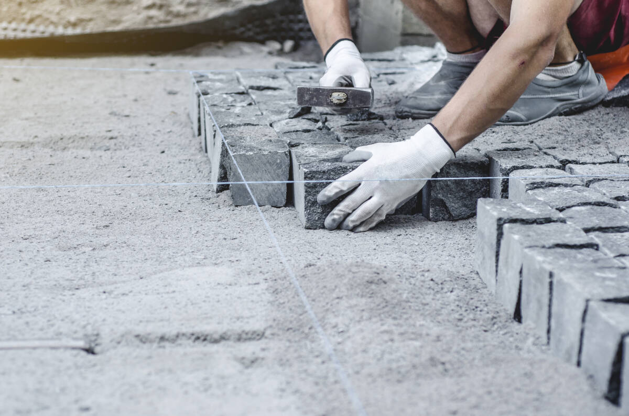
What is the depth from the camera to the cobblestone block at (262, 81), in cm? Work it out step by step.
Edges: (239, 80), (287, 80)
Real size across the line of sight ≈ 28.5 cm
Size in the image = 287 - 239 = 48 px
Focal length ≈ 630 px
Depth = focal length · real size / size in the image = 630 · 28.5 / 48 = 374.1 cm
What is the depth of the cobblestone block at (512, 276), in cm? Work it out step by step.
Edges: (498, 301), (579, 228)
Real size across the line of sight ≈ 30.0 cm
Size in the image = √((579 - 498)² + (301 - 228)²) = 109 px
Depth = focal length · real size / size in the image = 630 · 30.0 / 109 = 173.4 cm
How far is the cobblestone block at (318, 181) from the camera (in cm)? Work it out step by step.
Edges: (322, 161), (322, 228)
Real size across the line of sight ≈ 24.8 cm
Size in the image = 228 - 161 = 67 px
Depth = focal length · real size / size in the image = 630 · 24.8 / 67 = 233.2 cm
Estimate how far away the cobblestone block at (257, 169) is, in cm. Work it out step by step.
Edges: (260, 139), (260, 206)
Real size across the line of sight ≈ 26.5 cm
Size in the image = 206 - 139 = 67 px
Depth = focal length · real size / size in the image = 630 · 26.5 / 67 = 249.2 cm
